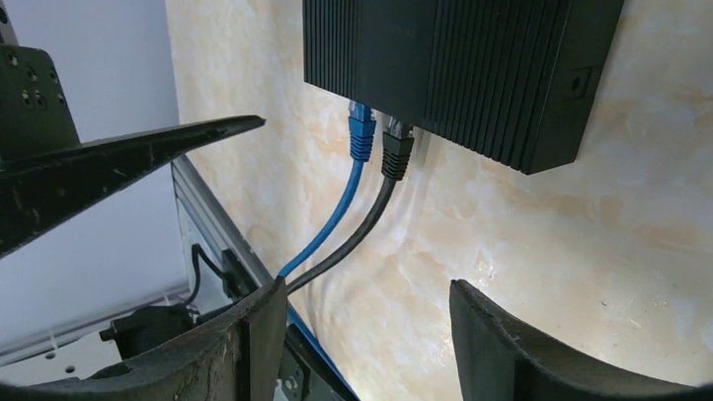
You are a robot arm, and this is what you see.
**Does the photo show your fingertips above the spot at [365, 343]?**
yes

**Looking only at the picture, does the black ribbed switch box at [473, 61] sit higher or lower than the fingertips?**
higher

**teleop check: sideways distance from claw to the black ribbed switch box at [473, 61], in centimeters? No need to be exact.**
right 3

